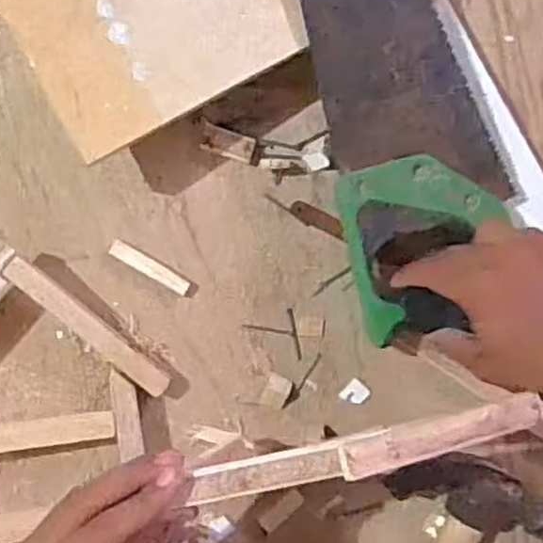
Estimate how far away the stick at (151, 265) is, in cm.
55.4
